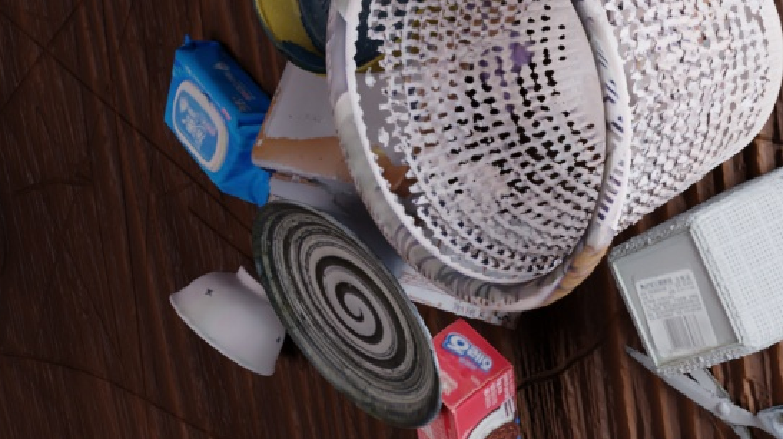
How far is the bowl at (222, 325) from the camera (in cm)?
120.5
